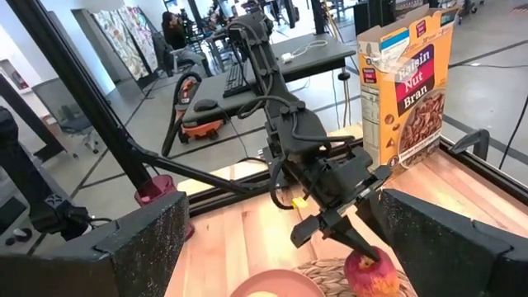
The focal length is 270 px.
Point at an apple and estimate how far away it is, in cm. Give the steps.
Position in the image: (372, 272)
Opposite edges: (344, 271), (396, 271)
Size in the image = 396 - 344 = 52 px
Real size ≈ 7.1 cm
Depth = focal length × real size / size in the image = 270 × 7.1 / 52 = 36.9 cm
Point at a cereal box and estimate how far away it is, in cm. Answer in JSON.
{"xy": [406, 91], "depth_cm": 52.4}
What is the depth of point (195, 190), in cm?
79.6
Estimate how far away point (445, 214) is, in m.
0.077
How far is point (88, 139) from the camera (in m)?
4.060
